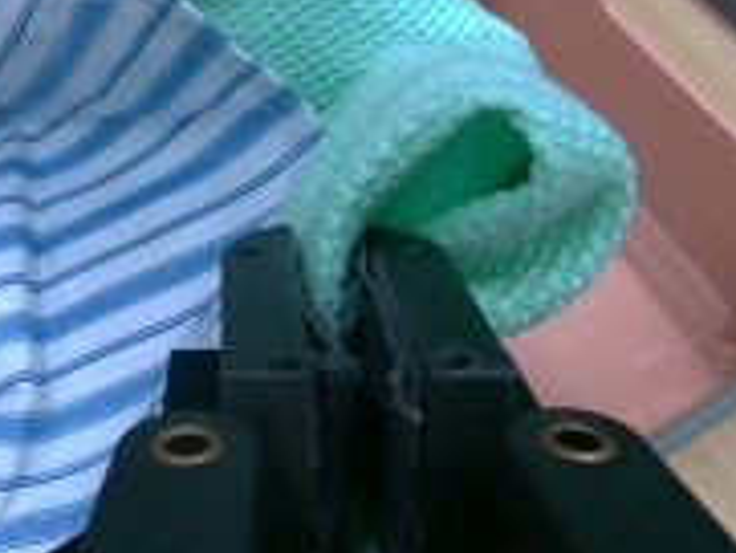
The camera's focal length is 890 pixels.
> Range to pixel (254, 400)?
7.4 cm.
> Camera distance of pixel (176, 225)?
13.8 cm.
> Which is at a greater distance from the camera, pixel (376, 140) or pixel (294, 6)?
Pixel (294, 6).
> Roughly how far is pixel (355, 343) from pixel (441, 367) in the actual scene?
2.1 cm.
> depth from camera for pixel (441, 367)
7.5 cm.
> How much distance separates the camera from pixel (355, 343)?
9.5 cm.
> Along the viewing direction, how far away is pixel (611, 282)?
31.9 cm.
